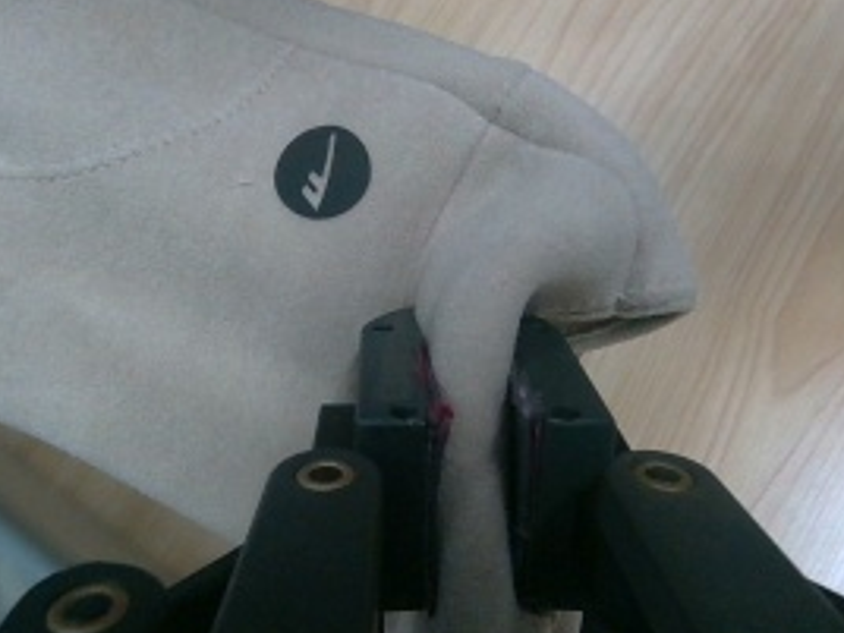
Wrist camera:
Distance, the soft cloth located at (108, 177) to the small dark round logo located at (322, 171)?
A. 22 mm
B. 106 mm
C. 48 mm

C. 48 mm

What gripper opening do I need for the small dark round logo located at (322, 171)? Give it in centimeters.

2.1 cm

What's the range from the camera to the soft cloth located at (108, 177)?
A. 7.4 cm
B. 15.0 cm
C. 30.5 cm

B. 15.0 cm

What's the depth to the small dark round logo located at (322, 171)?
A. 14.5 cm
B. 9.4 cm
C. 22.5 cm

A. 14.5 cm

